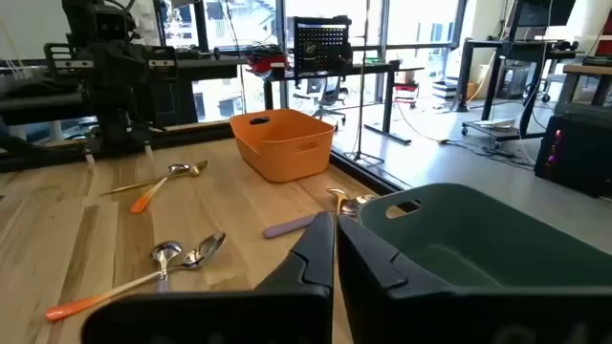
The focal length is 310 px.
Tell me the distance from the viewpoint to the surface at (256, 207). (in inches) 17.9in.
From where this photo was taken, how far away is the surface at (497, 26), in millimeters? 4805mm.
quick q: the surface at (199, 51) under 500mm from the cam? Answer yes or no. No.
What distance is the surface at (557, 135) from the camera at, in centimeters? 238.9cm.
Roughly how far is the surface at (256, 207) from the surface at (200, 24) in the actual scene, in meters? 1.238m.
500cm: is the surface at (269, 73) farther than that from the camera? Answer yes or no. No.
